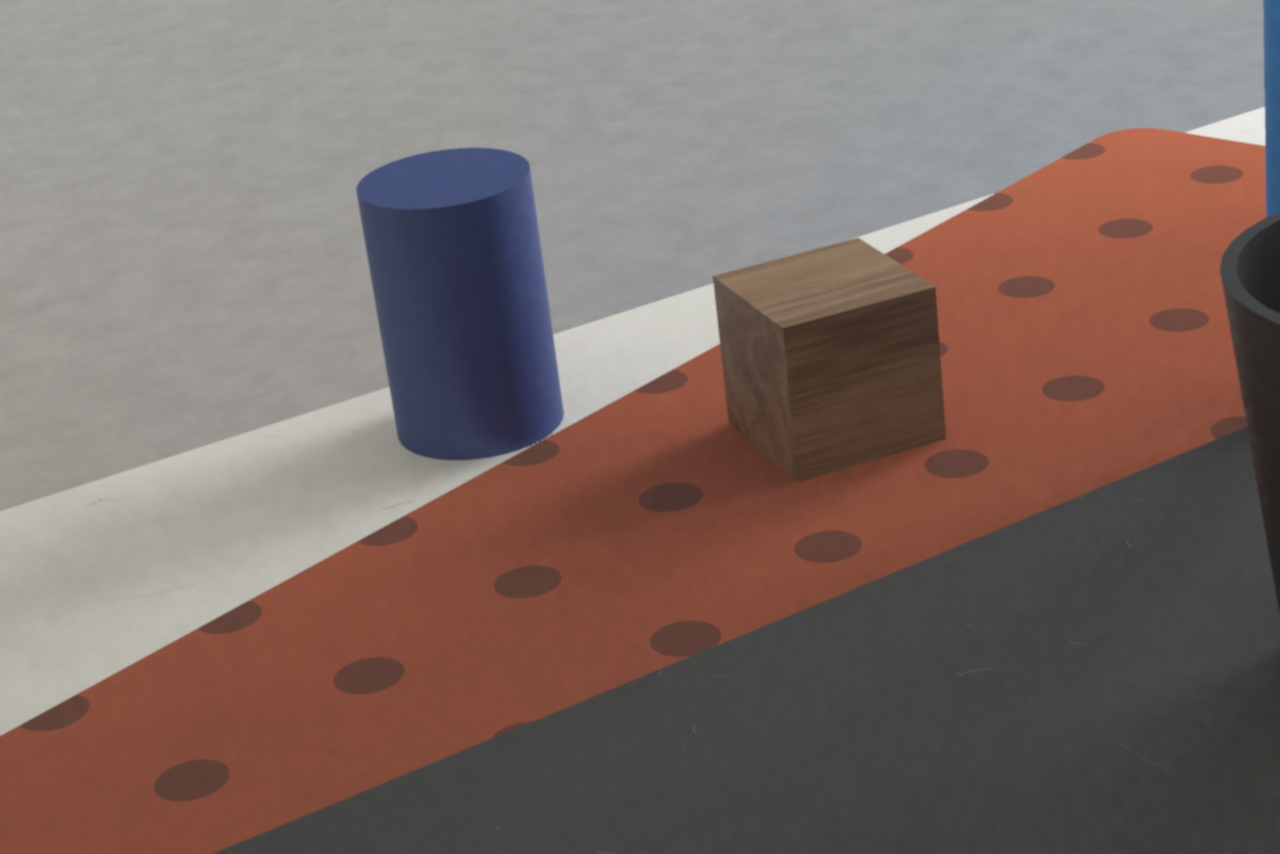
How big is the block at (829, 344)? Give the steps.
Physical span: about 5.8 cm
Opposite edges: (805, 252), (860, 463)
Span in pixels = sqrt((860 - 805)^2 + (463 - 252)^2) = 218 px
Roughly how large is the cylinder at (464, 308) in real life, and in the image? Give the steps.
Physical span: about 8.3 cm
Opposite edges: (438, 150), (489, 457)
Span in pixels = sqrt((489 - 438)^2 + (457 - 150)^2) = 311 px
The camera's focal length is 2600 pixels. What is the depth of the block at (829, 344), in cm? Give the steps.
Distance from the camera = focal length * physical span / span in pixels = 2600 * 5.8 / 218 = 69.2 cm
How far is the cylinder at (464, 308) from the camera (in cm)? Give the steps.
Distance from the camera = focal length * physical span / span in pixels = 2600 * 8.3 / 311 = 69.4 cm
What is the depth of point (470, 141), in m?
3.827
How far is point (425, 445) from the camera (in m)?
0.694
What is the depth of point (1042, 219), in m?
0.798
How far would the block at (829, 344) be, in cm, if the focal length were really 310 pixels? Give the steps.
Distance from the camera = focal length * physical span / span in pixels = 310 * 5.8 / 218 = 8.2 cm
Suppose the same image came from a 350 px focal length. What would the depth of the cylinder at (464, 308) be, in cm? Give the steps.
Distance from the camera = focal length * physical span / span in pixels = 350 * 8.3 / 311 = 9.3 cm
